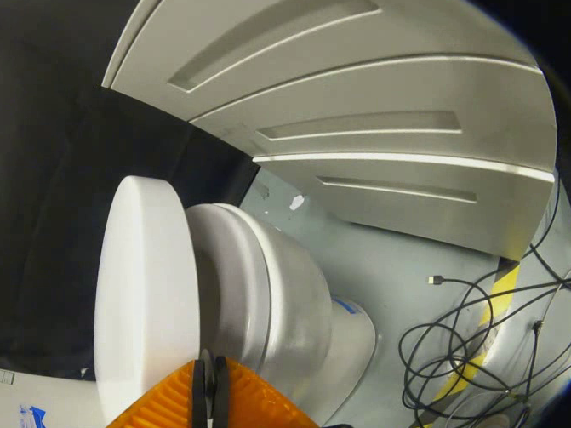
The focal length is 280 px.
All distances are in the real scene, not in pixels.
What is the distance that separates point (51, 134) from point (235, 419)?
0.944 meters

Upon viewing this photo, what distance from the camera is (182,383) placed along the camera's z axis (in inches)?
3.75

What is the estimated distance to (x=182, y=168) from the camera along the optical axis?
0.940 metres

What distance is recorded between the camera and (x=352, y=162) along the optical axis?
0.914 feet

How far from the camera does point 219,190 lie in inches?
42.30

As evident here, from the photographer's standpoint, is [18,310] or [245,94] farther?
[18,310]

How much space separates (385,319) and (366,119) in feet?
1.263

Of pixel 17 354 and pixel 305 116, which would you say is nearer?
pixel 305 116

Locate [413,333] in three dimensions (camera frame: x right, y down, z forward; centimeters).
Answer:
(22.6, 20.7, 38.7)

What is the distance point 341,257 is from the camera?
0.549 metres

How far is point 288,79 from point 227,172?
0.919 m

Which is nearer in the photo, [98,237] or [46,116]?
[46,116]

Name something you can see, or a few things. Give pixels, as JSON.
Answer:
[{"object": "seat", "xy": [227, 275]}, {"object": "bowl", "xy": [294, 310]}, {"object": "toilet lid", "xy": [145, 291]}]

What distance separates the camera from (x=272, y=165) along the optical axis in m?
0.387

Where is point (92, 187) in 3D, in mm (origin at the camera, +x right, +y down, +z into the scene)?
(-609, -121, 744)

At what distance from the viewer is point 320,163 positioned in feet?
1.048

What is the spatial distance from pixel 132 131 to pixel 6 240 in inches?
24.08

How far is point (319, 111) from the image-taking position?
8.40 inches
